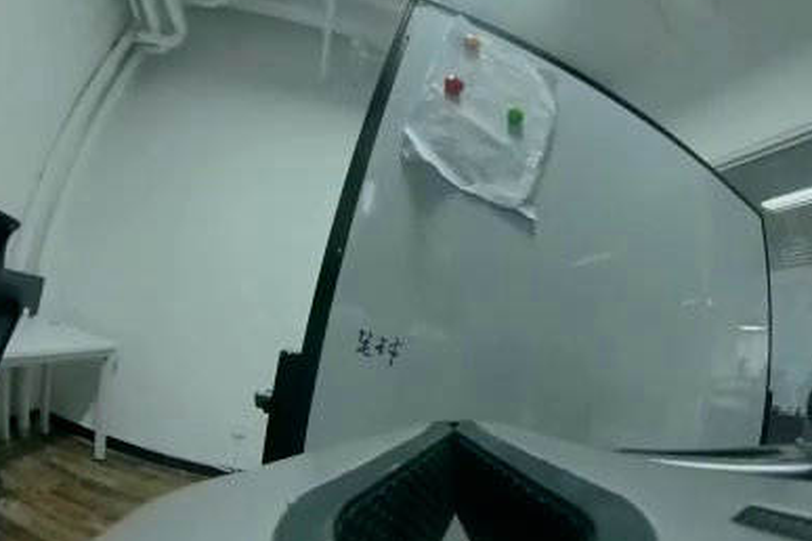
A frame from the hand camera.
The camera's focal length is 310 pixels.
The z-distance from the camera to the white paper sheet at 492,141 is 42.5 cm.
